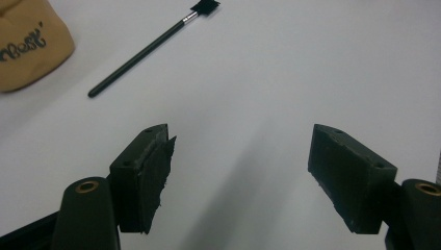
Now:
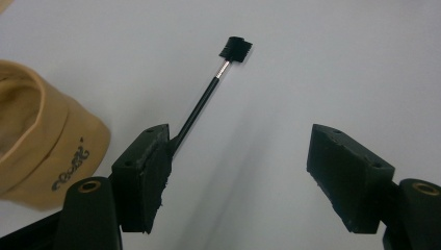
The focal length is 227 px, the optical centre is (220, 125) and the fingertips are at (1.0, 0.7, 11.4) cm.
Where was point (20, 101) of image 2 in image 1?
out of view
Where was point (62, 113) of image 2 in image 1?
out of view
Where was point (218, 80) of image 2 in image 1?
[183, 24]
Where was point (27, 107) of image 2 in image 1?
out of view
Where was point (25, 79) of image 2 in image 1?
out of view
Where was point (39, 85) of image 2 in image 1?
out of view
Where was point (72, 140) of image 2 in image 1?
[30, 15]
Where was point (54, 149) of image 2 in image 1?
[7, 10]
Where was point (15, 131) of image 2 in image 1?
out of view
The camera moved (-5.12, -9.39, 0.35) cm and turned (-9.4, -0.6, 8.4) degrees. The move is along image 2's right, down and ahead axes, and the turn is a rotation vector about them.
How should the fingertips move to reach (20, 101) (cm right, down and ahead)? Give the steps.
Same point in image 1: out of view, so can't triangulate
Estimated depth ≈ 16.4 cm
Right of the camera ≈ -14.7 cm
Down from the camera ≈ -1.7 cm
Offset = (right, down, depth) − fingertips = (-14.7, -1.7, 16.4) − (1.0, 0.7, 11.4) = (-15.7, -2.4, 5.0) cm
If I closed now, would that point be between the fingertips? no
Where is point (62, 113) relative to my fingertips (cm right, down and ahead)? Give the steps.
Same point in image 1: out of view, so can't triangulate
Estimated depth ≈ 13.7 cm
Right of the camera = (x − centre x) × depth / focal length = (62 − 220) × 13.7 / 227 = -9.5 cm
Down from the camera = (y − centre y) × depth / focal length = (113 − 125) × 13.7 / 227 = -0.7 cm
Offset = (right, down, depth) − fingertips = (-9.5, -0.7, 13.7) − (1.0, 0.7, 11.4) = (-10.5, -1.4, 2.3) cm
If I closed now, would that point be between the fingertips? no
